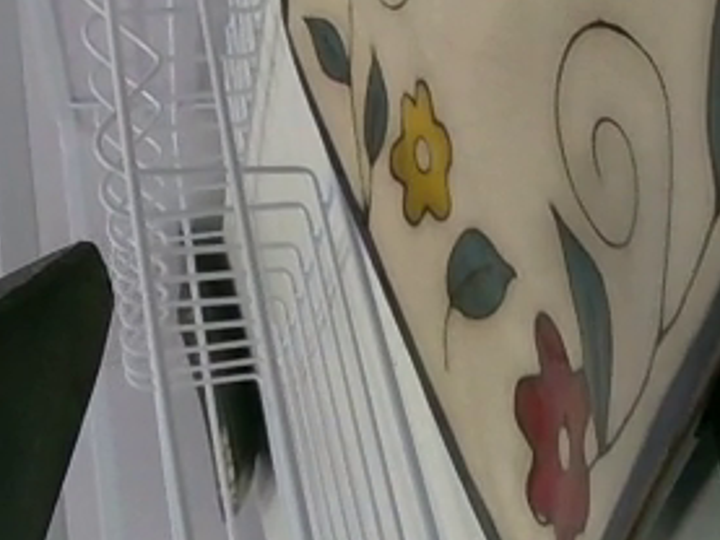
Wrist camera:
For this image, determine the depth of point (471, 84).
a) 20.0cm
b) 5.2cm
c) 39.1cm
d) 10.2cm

a

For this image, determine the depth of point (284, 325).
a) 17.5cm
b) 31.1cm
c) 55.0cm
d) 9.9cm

c

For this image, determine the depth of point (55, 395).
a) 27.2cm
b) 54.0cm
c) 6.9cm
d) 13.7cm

d

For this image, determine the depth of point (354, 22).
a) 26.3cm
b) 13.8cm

a

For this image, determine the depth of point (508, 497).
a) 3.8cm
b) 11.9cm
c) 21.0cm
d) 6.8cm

c

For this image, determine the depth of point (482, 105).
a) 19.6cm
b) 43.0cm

a

